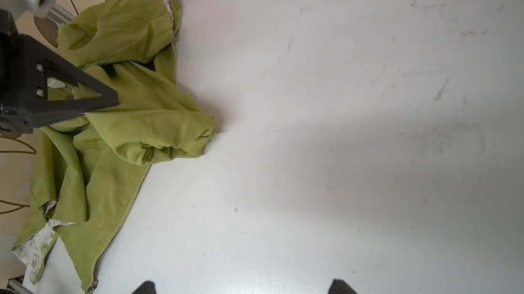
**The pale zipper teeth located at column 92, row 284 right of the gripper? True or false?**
False

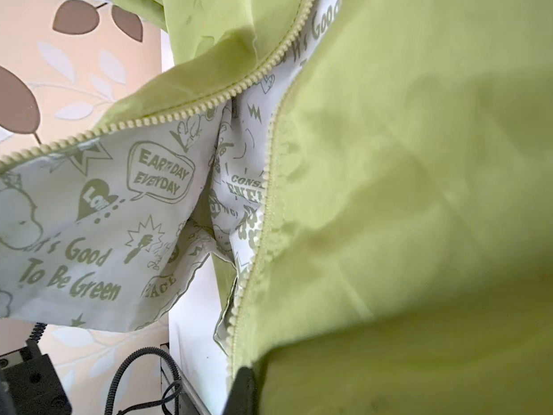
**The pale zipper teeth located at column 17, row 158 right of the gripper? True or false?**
False

